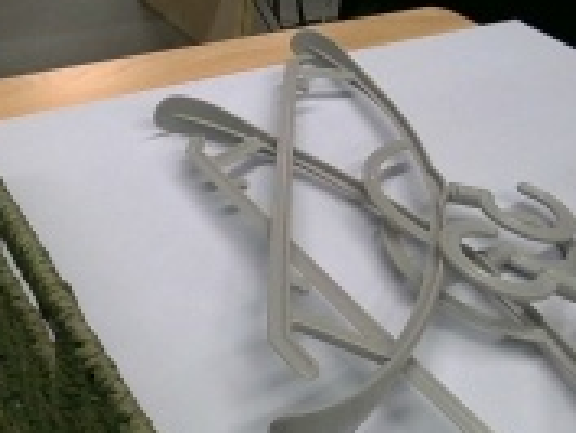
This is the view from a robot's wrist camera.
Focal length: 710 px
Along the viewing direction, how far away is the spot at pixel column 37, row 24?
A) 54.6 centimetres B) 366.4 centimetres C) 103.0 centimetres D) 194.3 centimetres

D) 194.3 centimetres

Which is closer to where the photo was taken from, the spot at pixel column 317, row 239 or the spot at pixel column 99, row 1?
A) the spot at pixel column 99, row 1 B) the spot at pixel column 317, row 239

B) the spot at pixel column 317, row 239

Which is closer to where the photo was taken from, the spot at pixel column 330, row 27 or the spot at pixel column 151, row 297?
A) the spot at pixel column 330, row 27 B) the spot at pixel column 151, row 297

B) the spot at pixel column 151, row 297

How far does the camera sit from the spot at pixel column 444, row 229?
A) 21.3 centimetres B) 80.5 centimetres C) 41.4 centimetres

C) 41.4 centimetres

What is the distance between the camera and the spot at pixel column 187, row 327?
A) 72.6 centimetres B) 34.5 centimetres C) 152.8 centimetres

B) 34.5 centimetres

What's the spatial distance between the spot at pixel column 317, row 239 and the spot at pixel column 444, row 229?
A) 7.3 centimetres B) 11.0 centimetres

A) 7.3 centimetres

